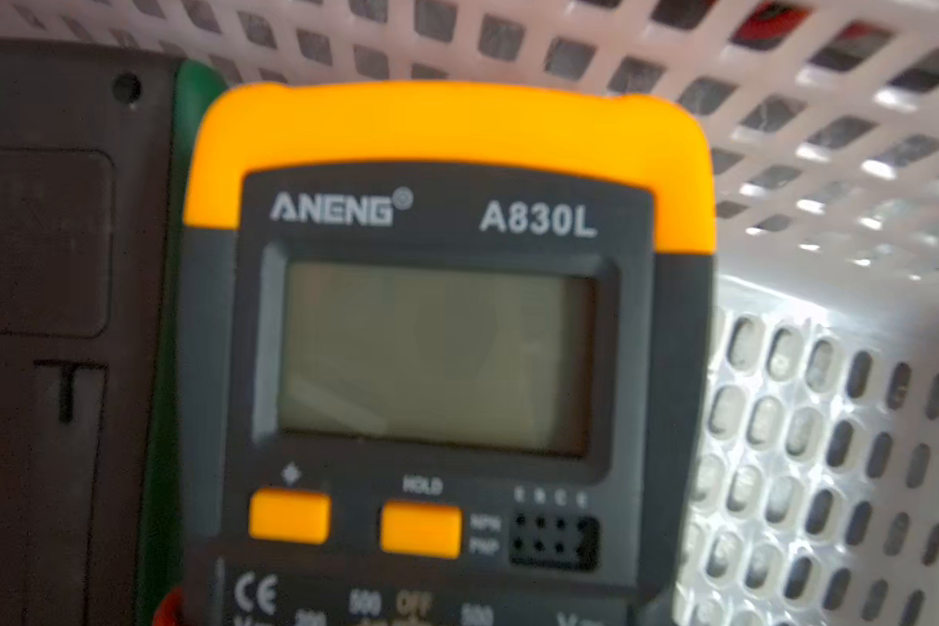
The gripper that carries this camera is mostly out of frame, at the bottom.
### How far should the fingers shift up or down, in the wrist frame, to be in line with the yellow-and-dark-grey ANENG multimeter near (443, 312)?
57 mm up

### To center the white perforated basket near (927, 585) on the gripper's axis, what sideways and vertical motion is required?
125 mm right / 24 mm down

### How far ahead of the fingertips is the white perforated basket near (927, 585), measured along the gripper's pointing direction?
About 24 mm

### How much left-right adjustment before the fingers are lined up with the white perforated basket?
125 mm right

